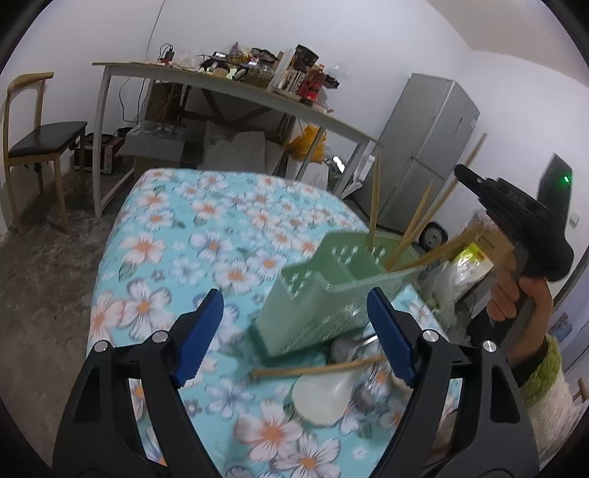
[request] Could you tell me how far apart the floral cloth at pixel (177, 235) and pixel (310, 415) really are? If it isn't there, say 'missing'.
[reply] approx. 29.9 centimeters
[request] Is a green utensil holder visible? (yes/no)
[reply] yes
[request] Pixel (134, 182) is further than pixel (197, 178) by how much?
[reply] approx. 41.8 centimeters
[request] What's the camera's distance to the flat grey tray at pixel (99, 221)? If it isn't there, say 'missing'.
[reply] missing
[request] I need to know if the metal spoon at pixel (346, 349) is closer than 10 centimeters to the camera. (yes/no)
If it isn't there, say 'missing'.
[reply] no
